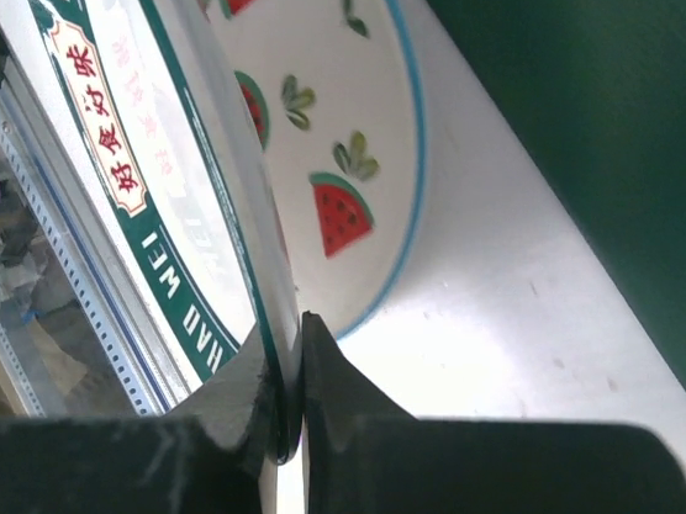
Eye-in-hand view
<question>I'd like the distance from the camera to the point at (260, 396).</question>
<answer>I'd say 8.6 centimeters.</answer>
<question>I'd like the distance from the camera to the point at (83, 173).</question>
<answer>I'd say 37.1 centimeters.</answer>
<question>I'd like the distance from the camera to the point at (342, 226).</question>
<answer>I'd say 22.0 centimeters.</answer>
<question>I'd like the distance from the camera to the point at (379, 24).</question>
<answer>I'd say 18.0 centimeters.</answer>
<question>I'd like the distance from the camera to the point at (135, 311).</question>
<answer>I'd say 39.8 centimeters.</answer>
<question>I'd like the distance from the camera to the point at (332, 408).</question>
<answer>I'd say 8.2 centimeters.</answer>
